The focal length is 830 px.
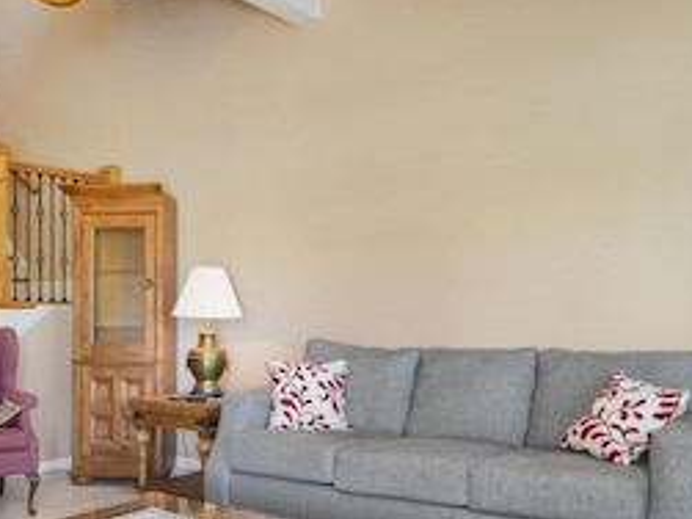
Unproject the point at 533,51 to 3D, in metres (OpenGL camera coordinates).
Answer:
(0.90, 1.02, -4.23)

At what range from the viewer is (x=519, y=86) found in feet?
14.0

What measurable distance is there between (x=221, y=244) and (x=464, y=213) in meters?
1.59

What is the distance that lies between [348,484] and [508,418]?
2.66 feet

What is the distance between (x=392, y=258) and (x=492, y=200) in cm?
62

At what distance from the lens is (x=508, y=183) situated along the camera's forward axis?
14.0ft

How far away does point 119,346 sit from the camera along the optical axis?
5.04m

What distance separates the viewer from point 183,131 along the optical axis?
209 inches

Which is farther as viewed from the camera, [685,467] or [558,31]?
[558,31]

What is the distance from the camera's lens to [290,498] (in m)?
3.74

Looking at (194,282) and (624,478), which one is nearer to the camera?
(624,478)

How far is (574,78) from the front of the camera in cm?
414

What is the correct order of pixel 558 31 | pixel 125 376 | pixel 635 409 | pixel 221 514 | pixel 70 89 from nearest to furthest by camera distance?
1. pixel 221 514
2. pixel 635 409
3. pixel 558 31
4. pixel 125 376
5. pixel 70 89

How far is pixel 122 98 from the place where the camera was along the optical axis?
565cm

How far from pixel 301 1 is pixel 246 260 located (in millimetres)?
1555

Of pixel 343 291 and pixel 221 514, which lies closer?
pixel 221 514

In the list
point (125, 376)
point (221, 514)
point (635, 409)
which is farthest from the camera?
point (125, 376)

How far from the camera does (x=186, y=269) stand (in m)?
5.28

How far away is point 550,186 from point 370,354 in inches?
47.9

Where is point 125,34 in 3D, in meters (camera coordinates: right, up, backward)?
(-1.55, 1.57, -5.62)

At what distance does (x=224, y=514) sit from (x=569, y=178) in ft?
7.66

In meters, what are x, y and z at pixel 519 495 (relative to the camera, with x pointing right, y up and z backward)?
(0.64, -0.89, -3.22)

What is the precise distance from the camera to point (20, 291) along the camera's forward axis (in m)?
5.81
